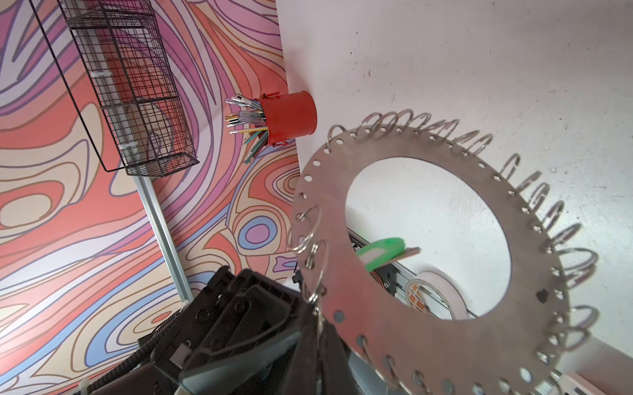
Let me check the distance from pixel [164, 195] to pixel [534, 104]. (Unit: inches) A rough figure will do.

Best guess: 27 in.

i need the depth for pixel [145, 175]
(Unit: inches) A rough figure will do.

21 in.

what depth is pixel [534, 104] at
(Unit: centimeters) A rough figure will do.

About 23 cm from the camera.

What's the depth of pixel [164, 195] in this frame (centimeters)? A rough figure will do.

Looks like 61 cm.

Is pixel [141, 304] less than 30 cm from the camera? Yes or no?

No.

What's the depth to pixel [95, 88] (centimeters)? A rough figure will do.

That's 47 cm.

